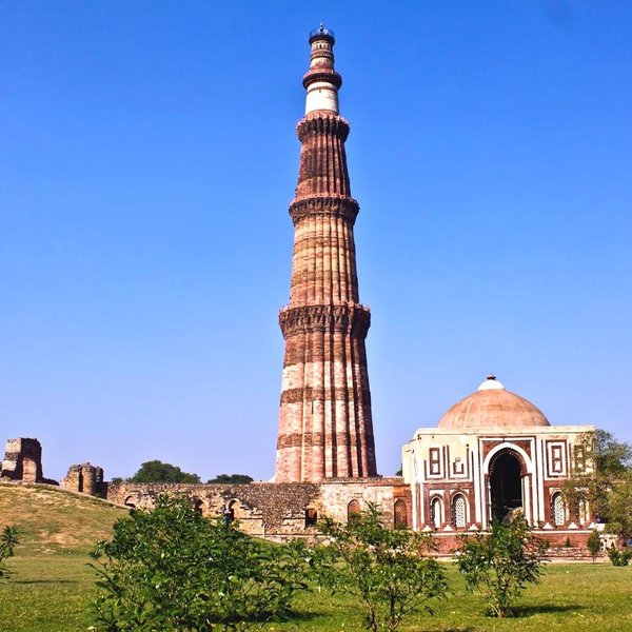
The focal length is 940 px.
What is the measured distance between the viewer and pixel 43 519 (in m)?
39.6

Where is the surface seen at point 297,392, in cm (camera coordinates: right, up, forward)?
(-99, -409, 5053)

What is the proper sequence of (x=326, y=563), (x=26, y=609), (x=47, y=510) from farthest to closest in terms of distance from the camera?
(x=47, y=510) → (x=26, y=609) → (x=326, y=563)

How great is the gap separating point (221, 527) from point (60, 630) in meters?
3.34

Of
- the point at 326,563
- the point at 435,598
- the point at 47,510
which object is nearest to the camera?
the point at 326,563

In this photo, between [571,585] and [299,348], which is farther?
[299,348]

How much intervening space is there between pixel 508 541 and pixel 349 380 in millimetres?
34056

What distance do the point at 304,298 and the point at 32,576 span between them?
29.4 metres

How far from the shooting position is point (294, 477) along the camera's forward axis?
49438 millimetres

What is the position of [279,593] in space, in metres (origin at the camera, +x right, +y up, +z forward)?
(-0.36, -2.71, 9.23)

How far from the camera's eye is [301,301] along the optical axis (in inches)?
2030

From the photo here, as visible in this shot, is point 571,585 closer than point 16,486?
Yes

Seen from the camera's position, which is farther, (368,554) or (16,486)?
(16,486)

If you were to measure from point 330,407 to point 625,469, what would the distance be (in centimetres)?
1572

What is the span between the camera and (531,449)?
138 feet

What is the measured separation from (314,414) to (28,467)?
49.7 feet

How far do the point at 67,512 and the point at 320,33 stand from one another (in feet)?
102

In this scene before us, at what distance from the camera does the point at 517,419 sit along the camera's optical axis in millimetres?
43625

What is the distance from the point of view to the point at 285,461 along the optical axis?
165 ft

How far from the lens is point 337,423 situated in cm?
4969

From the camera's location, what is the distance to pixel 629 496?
35469 millimetres

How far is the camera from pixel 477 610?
1750 cm

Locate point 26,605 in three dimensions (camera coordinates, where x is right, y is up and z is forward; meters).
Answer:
(-5.30, -5.30, 17.28)
